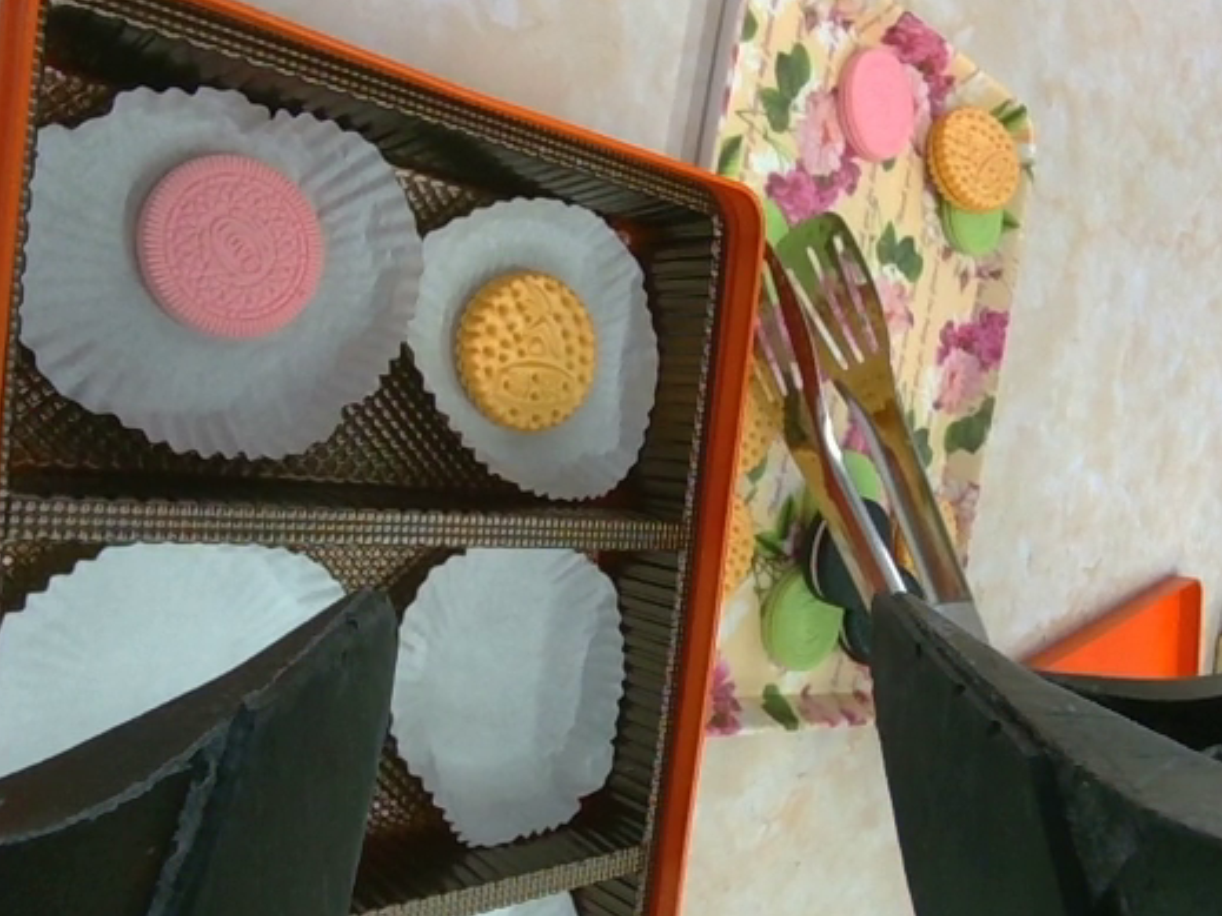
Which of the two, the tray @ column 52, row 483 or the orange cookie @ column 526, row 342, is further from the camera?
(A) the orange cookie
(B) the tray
(A)
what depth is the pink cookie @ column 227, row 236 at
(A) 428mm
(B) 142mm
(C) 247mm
(C)
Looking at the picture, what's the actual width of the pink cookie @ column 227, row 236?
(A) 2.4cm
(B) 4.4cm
(B)
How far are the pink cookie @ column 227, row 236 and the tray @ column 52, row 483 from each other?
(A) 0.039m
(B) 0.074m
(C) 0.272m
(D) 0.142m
(B)
